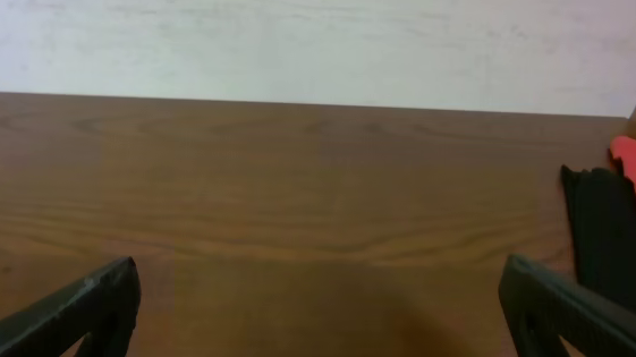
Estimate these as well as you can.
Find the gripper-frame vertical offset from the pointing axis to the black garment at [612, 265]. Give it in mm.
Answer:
Go 150 millimeters down.
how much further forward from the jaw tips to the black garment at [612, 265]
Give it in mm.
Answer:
It's 176 millimeters.
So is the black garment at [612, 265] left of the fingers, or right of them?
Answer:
Going by the photo, right.
